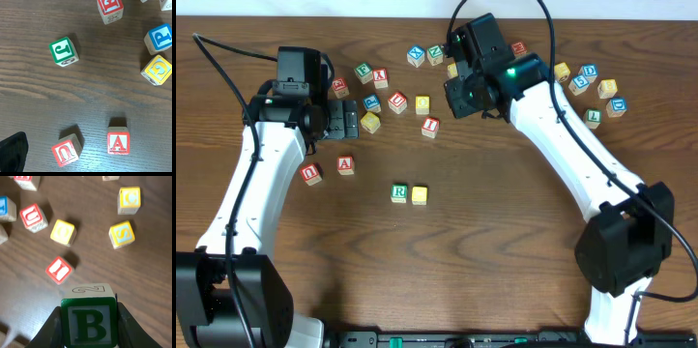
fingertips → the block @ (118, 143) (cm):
12.2
